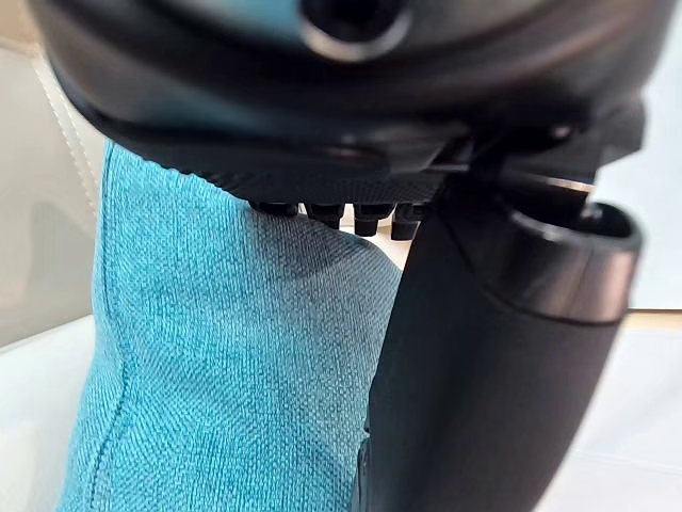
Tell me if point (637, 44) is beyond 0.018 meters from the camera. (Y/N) Y
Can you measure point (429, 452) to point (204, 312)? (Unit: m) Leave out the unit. 0.086
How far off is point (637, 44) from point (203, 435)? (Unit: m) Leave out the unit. 0.134
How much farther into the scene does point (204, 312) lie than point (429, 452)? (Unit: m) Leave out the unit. 0.049
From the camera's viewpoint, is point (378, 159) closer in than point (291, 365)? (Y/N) Y
